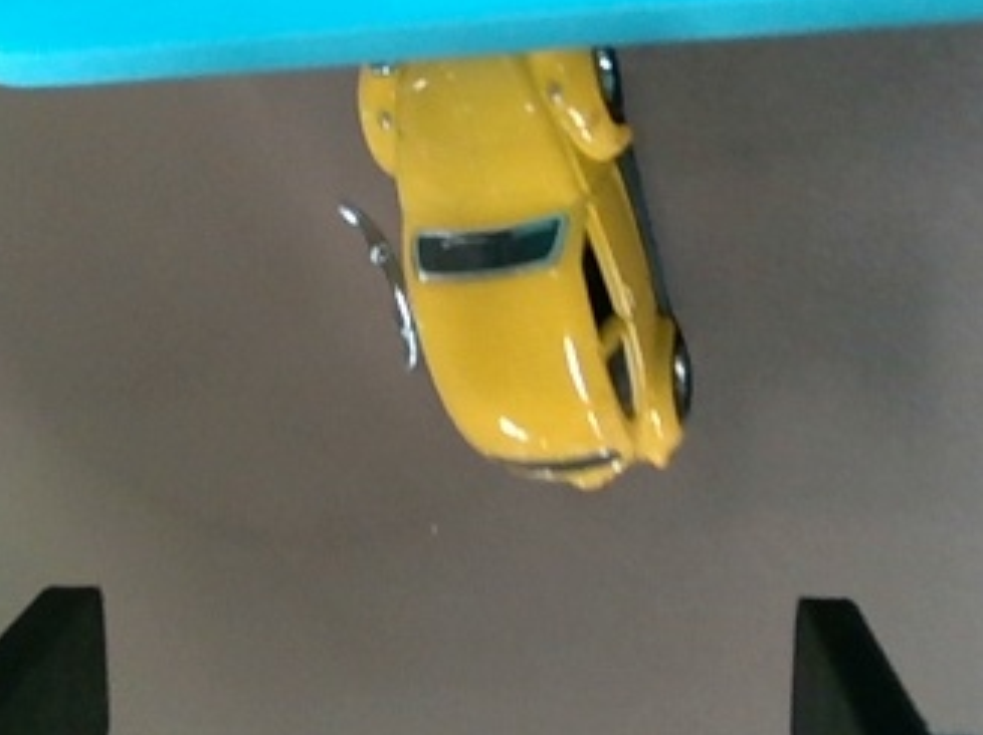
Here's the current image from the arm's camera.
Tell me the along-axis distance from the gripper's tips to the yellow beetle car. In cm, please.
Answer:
5.1 centimeters
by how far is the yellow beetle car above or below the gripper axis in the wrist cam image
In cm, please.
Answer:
4.3 centimeters up
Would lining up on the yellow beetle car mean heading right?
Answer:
Yes
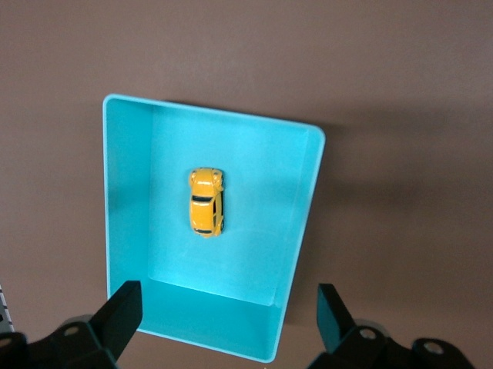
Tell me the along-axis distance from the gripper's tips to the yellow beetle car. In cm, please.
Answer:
25.6 centimeters
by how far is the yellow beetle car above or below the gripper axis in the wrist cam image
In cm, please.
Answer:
5.0 centimeters up
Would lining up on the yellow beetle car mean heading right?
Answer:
No
